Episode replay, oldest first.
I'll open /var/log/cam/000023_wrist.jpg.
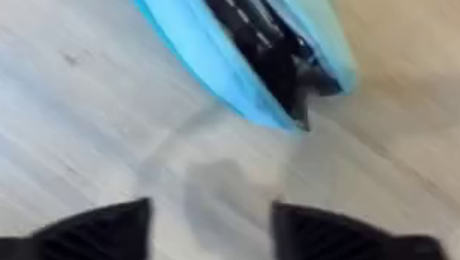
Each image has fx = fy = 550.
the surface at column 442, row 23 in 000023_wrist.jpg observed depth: 359 millimetres
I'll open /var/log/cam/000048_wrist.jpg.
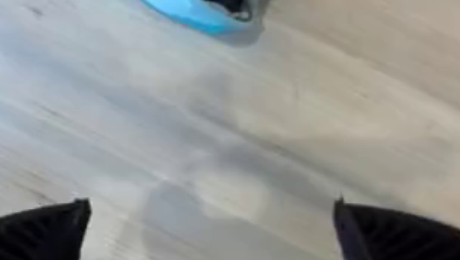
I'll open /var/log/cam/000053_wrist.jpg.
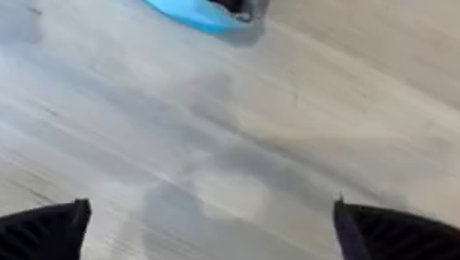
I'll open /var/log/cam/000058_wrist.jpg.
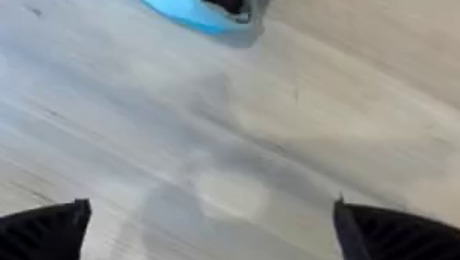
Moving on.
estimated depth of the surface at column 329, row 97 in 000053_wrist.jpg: 415 millimetres
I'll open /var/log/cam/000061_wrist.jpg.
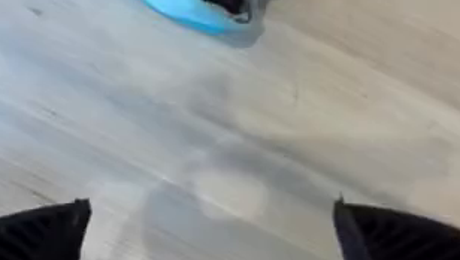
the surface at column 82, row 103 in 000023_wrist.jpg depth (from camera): 374 millimetres
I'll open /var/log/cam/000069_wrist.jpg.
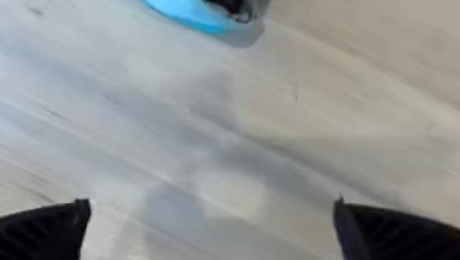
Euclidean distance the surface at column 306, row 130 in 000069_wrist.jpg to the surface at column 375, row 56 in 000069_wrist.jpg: 75 millimetres
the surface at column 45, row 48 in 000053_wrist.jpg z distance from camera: 408 millimetres
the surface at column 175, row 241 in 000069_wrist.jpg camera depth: 413 millimetres
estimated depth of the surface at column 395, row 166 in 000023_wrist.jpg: 370 millimetres
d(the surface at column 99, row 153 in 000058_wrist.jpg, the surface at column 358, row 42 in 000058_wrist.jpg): 211 millimetres
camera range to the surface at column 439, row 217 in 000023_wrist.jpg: 372 millimetres
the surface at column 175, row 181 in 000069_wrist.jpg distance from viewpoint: 413 millimetres
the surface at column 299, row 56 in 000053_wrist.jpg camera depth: 414 millimetres
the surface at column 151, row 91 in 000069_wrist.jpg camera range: 411 millimetres
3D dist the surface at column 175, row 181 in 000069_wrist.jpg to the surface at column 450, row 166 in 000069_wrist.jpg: 208 millimetres
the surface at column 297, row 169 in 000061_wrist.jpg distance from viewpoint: 415 millimetres
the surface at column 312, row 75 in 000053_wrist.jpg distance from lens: 414 millimetres
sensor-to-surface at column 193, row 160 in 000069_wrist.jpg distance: 413 millimetres
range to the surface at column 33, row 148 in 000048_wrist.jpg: 409 millimetres
